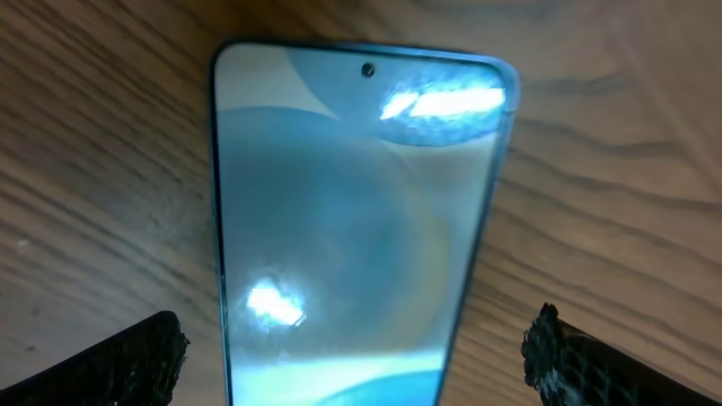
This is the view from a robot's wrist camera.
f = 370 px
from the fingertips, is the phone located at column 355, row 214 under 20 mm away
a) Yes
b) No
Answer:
b
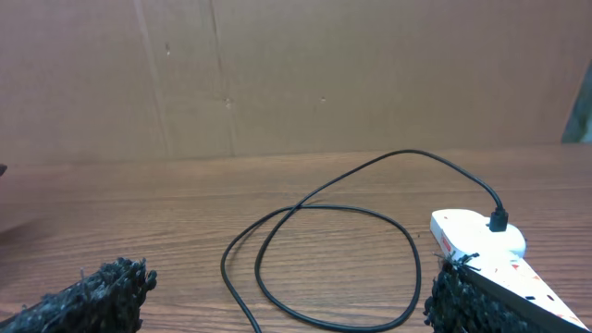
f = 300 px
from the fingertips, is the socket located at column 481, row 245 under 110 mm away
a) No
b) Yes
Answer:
a
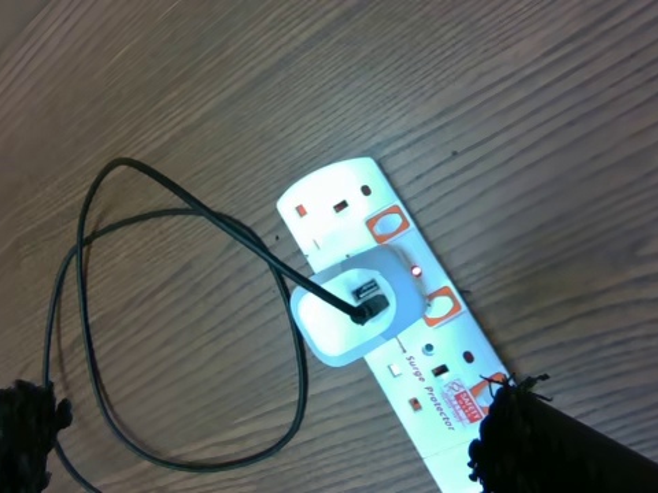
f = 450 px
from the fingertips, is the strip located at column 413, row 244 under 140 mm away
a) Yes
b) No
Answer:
b
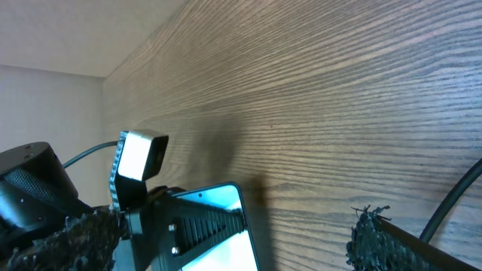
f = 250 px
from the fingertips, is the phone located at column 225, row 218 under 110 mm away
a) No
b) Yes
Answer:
a
